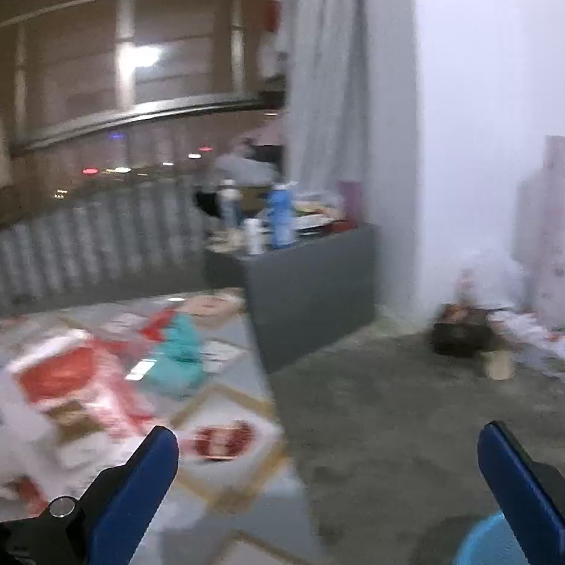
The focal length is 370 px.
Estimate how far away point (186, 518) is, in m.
0.237
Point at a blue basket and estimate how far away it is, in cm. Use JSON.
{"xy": [492, 547], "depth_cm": 49.1}
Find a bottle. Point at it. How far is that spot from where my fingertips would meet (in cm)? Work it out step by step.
Where the fingertips would meet: at (327, 428), depth ≈ 12.9 cm
Bottle: at (280, 198), depth ≈ 103.2 cm
Ahead = object depth - fingertip depth = 103.2 - 12.9 = 90.3 cm
Right of the fingertips ≈ -13.0 cm
Down from the fingertips ≈ -40.7 cm
Straight-line distance = √(ahead² + right² + down²) = √(90.3² + (-13.0)² + (-40.7)²) = 99.9 cm
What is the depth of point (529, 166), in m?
1.286
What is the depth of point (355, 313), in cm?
139.7
